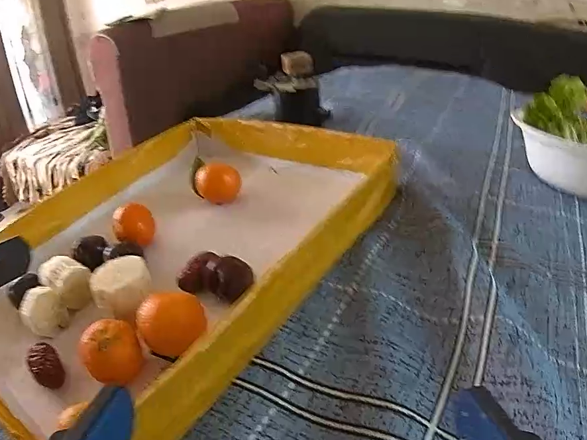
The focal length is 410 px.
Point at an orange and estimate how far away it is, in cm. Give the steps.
Pixel: (173, 321)
Endpoints: (146, 344), (194, 295)
Apparent size = sqrt((194 - 146)^2 + (344 - 295)^2) = 69 px
Physical size ≈ 3.5 cm
Depth = focal length * physical size / apparent size = 410 * 3.5 / 69 = 20.8 cm
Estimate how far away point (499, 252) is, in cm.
24.7
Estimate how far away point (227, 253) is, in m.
0.279
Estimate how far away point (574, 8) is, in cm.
102.0
